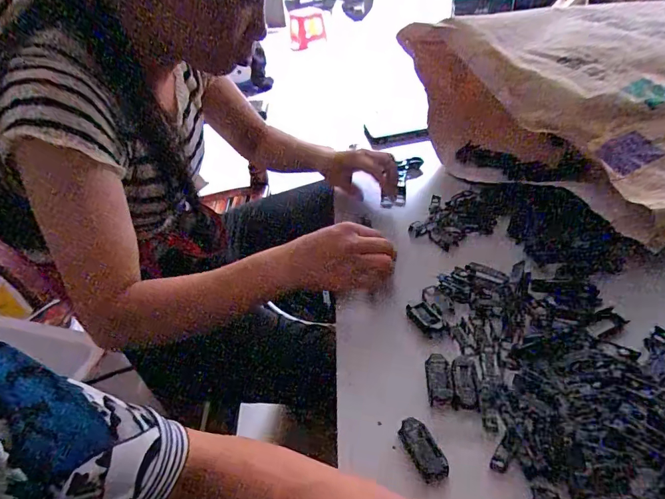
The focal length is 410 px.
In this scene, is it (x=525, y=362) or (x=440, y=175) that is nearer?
(x=525, y=362)

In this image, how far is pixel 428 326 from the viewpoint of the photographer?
42.1 cm

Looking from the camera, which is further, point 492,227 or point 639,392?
point 492,227

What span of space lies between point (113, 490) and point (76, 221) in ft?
0.953

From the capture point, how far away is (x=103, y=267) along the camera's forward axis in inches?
17.51

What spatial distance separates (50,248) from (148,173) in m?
0.145

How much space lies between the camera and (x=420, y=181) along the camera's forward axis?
26.08 inches

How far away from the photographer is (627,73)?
1.876 feet

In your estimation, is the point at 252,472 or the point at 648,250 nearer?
the point at 252,472

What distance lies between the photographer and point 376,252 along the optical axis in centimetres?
45.4

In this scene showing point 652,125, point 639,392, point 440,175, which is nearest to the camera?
point 639,392

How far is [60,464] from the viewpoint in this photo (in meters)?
0.208

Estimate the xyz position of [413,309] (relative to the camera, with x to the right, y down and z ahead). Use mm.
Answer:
(86, 64, 437)

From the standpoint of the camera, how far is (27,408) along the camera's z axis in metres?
0.208

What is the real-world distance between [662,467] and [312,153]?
0.540 metres

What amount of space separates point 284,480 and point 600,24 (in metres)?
0.873

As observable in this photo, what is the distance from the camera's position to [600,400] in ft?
1.124

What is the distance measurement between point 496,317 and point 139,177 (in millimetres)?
448

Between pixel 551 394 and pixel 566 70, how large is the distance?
484 mm

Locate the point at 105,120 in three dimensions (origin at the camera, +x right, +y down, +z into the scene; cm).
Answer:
(-23.1, -13.1, 41.8)

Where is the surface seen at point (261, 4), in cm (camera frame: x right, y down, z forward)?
(-7.8, -26.7, 44.8)

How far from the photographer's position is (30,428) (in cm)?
20.4

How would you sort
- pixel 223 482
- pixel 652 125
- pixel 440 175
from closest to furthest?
pixel 223 482
pixel 652 125
pixel 440 175
